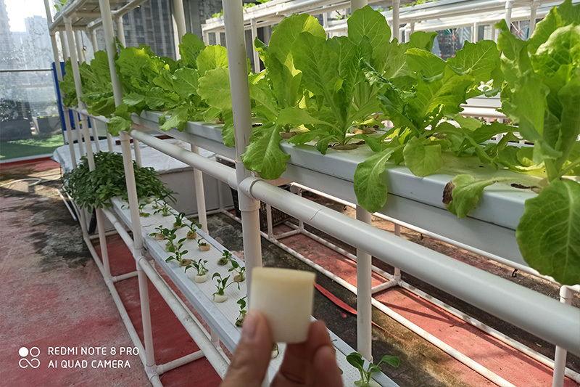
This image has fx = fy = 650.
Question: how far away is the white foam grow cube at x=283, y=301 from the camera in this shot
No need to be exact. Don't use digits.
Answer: twenty-eight centimetres

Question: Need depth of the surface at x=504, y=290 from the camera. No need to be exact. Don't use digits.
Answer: thirty-one centimetres

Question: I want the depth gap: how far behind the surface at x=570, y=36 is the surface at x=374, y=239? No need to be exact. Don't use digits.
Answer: five centimetres

